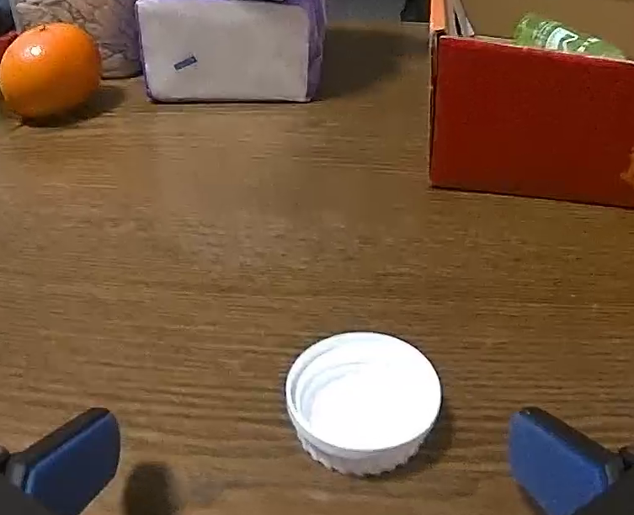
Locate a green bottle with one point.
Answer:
(568, 37)

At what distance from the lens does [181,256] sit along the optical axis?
0.24 meters

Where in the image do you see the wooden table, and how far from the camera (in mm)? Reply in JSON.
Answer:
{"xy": [151, 246], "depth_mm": 242}

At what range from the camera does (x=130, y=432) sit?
16.9 cm

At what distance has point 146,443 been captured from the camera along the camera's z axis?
16.6 centimetres

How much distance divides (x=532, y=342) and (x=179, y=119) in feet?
0.74

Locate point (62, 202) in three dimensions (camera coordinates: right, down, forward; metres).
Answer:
(-0.116, -0.025, 0.271)

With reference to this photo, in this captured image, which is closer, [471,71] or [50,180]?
[471,71]

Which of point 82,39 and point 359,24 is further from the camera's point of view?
point 359,24

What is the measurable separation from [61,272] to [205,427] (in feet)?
0.32

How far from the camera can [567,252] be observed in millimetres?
232

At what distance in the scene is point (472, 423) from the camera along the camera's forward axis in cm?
17.0

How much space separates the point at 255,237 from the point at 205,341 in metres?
0.06

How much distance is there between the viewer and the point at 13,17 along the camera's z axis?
0.38m

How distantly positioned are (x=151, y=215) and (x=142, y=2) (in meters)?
0.14

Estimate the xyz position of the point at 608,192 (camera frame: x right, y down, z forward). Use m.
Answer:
(0.127, -0.029, 0.253)

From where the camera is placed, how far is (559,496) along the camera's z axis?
110mm

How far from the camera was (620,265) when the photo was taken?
0.23 metres

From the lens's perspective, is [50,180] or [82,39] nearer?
[50,180]
